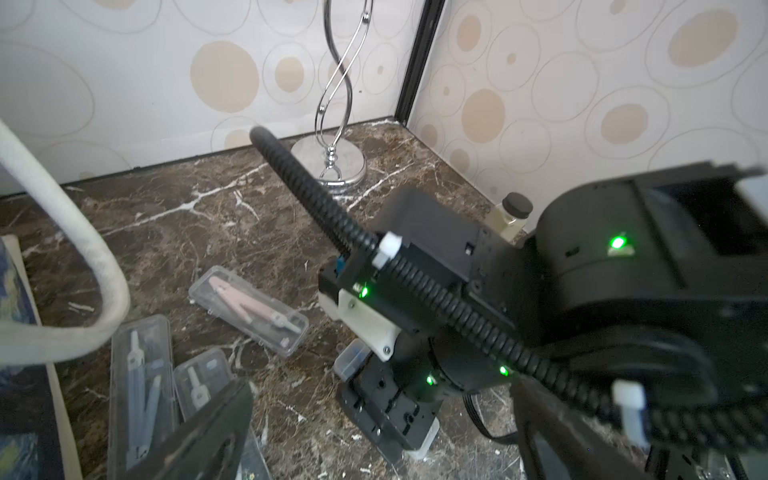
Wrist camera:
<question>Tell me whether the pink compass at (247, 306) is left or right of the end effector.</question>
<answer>Left.</answer>
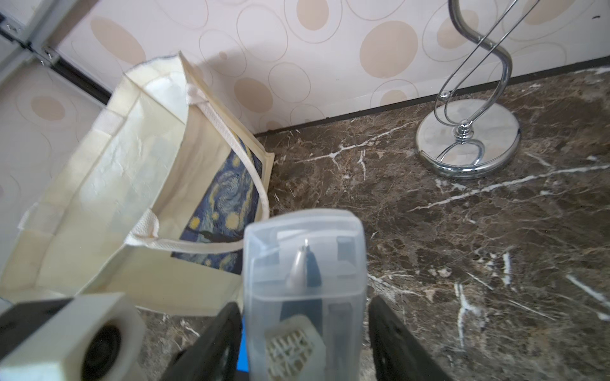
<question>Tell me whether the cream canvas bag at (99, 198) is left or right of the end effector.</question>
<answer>Left.</answer>
